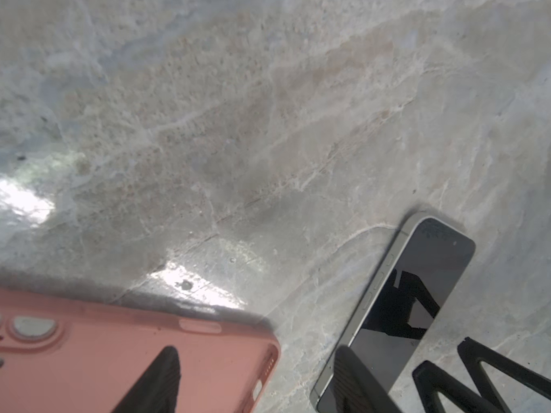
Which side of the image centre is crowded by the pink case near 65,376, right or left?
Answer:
Left
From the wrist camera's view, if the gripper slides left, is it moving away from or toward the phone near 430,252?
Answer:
Away from
